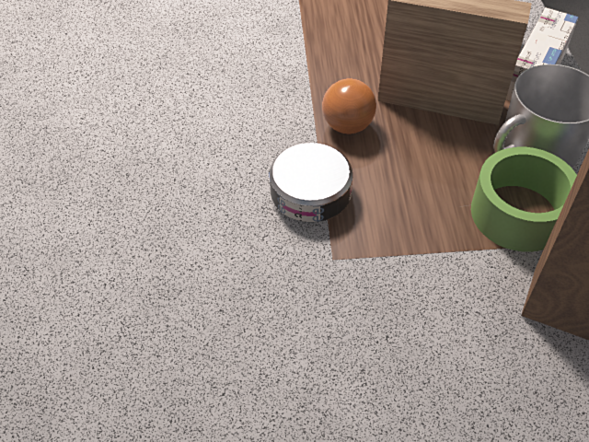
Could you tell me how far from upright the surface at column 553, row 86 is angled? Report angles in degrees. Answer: 2°
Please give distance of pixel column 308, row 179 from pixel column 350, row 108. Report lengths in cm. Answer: 10.0 cm
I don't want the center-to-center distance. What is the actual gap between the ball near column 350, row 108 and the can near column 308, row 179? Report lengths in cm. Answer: 3.6 cm
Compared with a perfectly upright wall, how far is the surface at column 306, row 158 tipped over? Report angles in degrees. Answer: 90°
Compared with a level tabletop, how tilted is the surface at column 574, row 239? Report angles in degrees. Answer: 90°
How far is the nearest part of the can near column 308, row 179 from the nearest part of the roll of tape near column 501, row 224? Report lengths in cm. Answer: 12.3 cm
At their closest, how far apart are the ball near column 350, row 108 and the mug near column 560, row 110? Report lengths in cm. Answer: 13.1 cm
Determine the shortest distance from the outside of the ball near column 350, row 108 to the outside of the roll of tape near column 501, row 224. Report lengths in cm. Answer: 13.5 cm
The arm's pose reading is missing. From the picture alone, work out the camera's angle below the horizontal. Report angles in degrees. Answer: 52°
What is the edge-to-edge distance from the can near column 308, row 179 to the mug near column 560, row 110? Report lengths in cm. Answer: 15.0 cm
